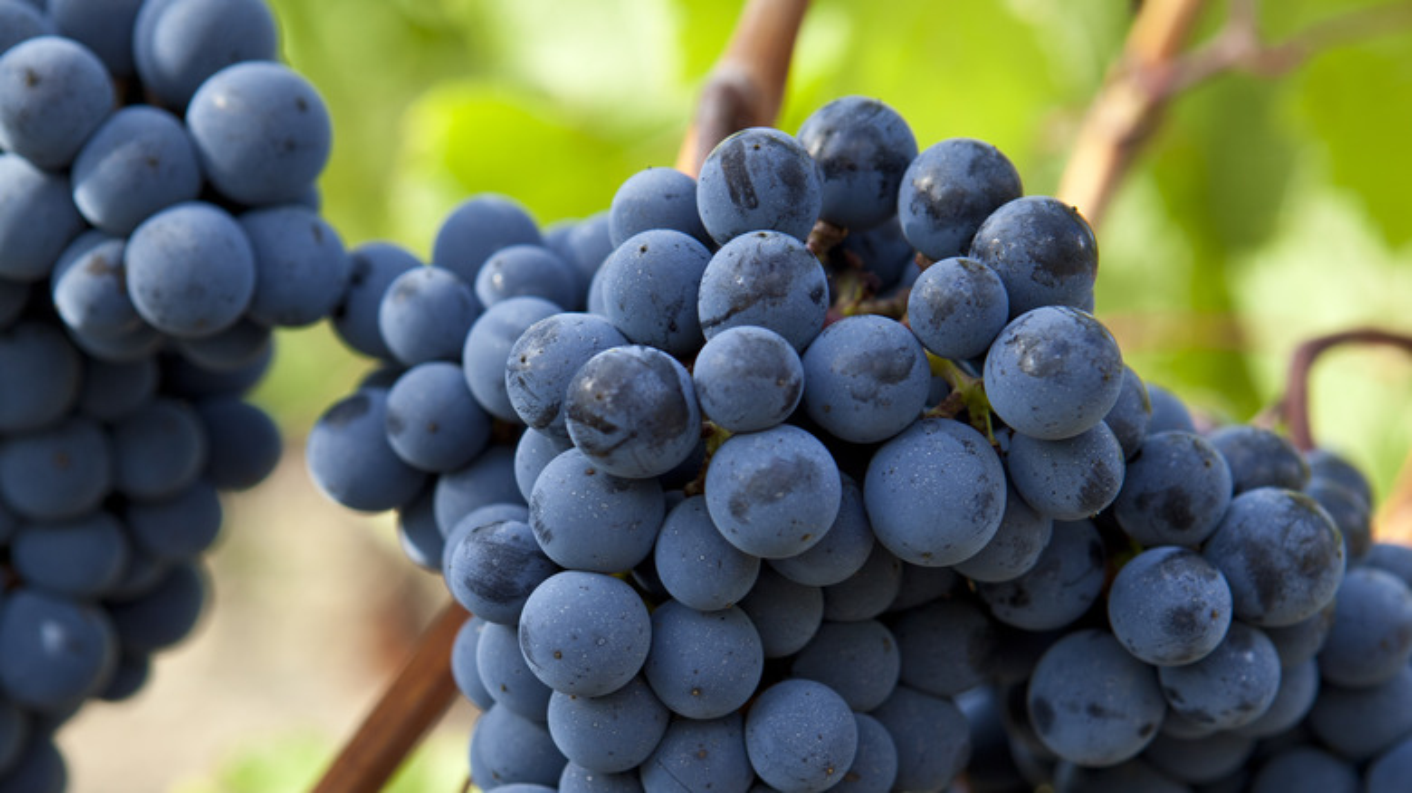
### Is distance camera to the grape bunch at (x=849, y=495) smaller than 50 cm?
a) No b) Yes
b)

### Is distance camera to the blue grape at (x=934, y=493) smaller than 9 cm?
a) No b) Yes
a)

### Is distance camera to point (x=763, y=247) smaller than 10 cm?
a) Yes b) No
b)

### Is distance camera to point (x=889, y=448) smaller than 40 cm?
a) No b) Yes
b)

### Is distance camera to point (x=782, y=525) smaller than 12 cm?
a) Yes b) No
b)

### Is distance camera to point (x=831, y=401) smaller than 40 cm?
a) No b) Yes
b)

